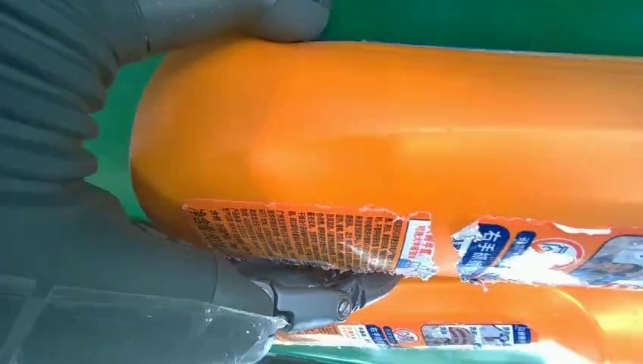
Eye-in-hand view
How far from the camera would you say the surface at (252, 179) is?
It's roughly 8 cm from the lens.

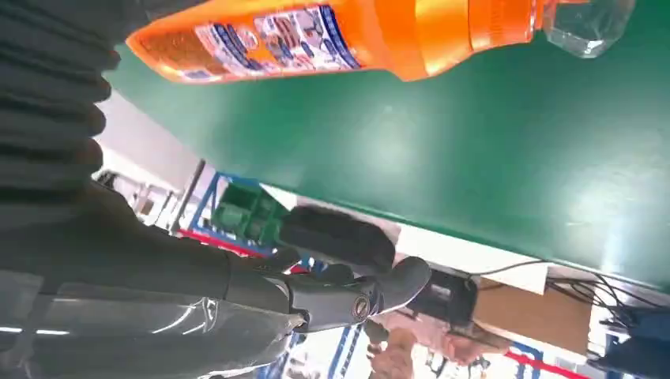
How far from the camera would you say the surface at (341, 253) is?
It's roughly 87 cm from the lens.

